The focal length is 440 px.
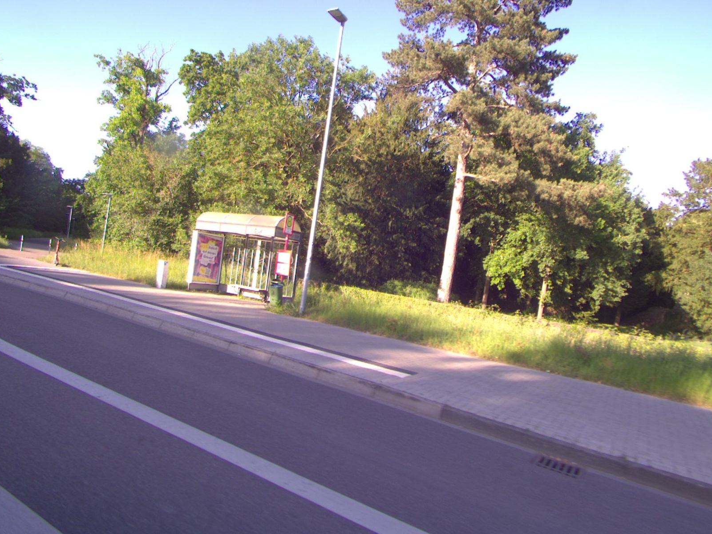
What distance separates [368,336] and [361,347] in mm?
1925

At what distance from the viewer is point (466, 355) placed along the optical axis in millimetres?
10076

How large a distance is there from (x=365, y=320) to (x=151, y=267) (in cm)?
1216

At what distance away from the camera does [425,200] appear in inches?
1691

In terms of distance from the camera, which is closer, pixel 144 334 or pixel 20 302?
pixel 144 334

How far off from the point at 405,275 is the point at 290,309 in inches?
1020

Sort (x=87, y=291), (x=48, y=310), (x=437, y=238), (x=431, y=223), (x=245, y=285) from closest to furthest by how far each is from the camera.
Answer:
(x=48, y=310) < (x=87, y=291) < (x=245, y=285) < (x=431, y=223) < (x=437, y=238)

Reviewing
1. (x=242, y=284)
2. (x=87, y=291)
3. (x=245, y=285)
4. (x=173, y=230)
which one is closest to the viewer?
(x=87, y=291)

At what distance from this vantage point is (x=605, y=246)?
123ft

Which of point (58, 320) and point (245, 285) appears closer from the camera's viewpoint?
point (58, 320)

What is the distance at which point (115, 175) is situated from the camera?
107 ft

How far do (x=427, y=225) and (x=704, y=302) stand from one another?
21336 mm

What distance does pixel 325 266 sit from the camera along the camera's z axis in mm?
47627

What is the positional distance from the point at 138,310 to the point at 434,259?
109 ft

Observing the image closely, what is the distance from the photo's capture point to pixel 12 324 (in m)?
7.33

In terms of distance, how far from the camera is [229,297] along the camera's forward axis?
669 inches

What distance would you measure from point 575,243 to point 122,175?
105 ft

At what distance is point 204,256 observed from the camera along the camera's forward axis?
16608 millimetres

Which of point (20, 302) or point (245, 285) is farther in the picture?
point (245, 285)

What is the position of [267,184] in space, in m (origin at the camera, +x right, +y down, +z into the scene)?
(-5.79, -5.20, 28.95)

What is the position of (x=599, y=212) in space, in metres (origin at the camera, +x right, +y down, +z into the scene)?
(16.09, -3.48, 28.89)

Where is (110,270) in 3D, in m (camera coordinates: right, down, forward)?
(-10.45, 0.15, 18.81)

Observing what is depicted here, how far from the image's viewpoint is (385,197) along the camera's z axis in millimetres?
40320
